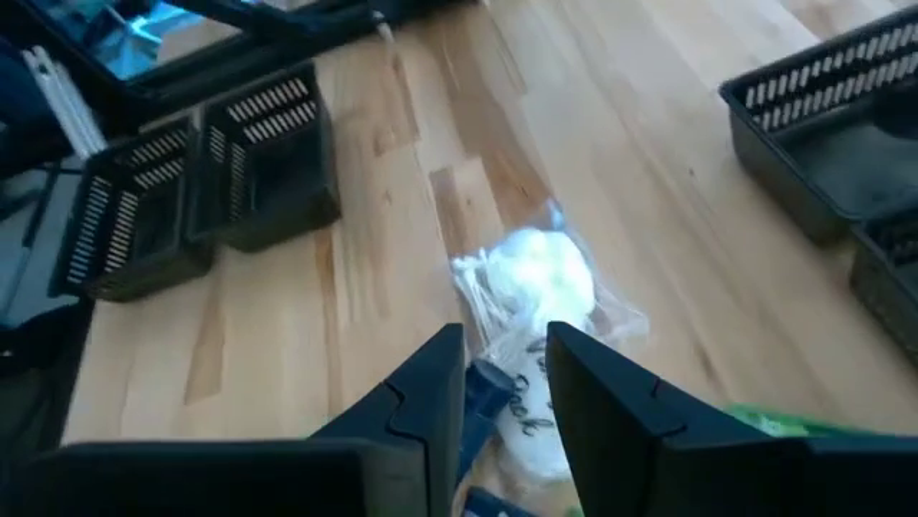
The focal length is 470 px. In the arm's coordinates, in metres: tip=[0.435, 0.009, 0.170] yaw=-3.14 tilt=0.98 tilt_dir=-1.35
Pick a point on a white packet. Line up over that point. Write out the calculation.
White packet: pixel (531, 280)
Going straight down, the gripper lands at: (585, 465)
Gap right in the image ≈ -0.016 m
Gap up in the image ≈ 0.098 m
Image right, in the arm's axes = (cos(yaw), sin(yaw)) = (cos(-3.14), sin(-3.14)) = (-1.000, -0.002)
Image up, in the arm's axes = (-sin(yaw), cos(yaw)) = (0.002, -1.000)
Move = gap right × image right + gap up × image up = -0.016 × (-1.000, -0.002) + 0.098 × (0.002, -1.000) = (0.016, -0.098) m
Goal = tip + move = (0.435, 0.009) + (0.016, -0.098) = (0.451, -0.089) m
Length of the move = √(0.016² + (-0.098)²) = 0.099 m
Lined up already (within 0.02 m)? 0.099 ≥ 0.02, so no
